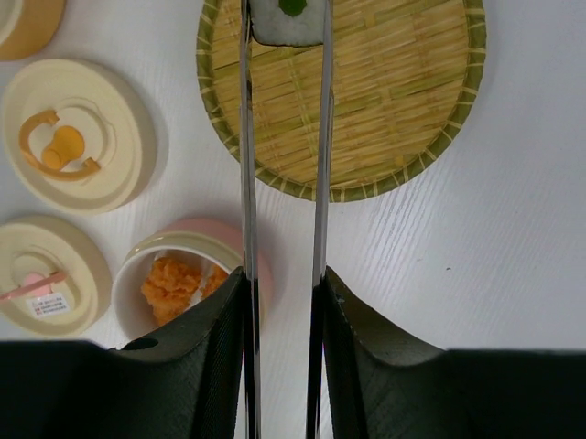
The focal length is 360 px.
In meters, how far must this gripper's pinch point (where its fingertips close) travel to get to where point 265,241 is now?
0.143

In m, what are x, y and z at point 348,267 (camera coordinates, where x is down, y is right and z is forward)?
(0.036, 0.045, 0.289)

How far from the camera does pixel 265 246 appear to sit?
0.292m

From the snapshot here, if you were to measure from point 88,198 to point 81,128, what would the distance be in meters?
0.056

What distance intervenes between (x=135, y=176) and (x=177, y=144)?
0.130 feet

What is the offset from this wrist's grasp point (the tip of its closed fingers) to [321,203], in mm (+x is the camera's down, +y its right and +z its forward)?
(-33, 24, 102)

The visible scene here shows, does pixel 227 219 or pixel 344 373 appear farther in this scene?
pixel 227 219

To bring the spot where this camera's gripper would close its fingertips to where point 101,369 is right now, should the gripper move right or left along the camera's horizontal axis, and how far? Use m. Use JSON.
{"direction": "left", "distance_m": 0.018}

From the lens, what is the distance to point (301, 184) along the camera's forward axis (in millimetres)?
253

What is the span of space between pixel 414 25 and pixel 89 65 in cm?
22.1

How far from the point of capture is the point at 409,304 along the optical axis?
0.293 meters

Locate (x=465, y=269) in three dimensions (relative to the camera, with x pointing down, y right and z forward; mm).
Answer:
(37, 134, 278)

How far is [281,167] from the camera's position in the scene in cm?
25.3

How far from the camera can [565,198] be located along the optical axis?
25.1 centimetres

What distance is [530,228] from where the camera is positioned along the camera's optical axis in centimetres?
26.1

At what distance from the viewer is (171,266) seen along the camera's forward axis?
26.0 centimetres

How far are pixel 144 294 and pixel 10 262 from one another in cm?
15.2

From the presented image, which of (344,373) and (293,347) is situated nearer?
(344,373)

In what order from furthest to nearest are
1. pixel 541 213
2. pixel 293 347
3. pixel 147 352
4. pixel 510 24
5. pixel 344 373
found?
pixel 293 347 → pixel 541 213 → pixel 510 24 → pixel 344 373 → pixel 147 352

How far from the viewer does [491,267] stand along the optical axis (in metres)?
0.275

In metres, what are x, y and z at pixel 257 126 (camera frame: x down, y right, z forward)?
(-0.066, -0.024, 0.248)

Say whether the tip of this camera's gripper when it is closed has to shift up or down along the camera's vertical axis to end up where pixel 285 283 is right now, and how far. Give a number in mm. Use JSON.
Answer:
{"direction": "down", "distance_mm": 31}

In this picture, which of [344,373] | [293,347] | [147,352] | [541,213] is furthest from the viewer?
[293,347]

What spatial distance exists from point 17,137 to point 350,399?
0.312m

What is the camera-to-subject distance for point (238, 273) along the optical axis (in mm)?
134

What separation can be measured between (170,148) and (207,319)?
214 mm

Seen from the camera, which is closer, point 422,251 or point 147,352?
point 147,352
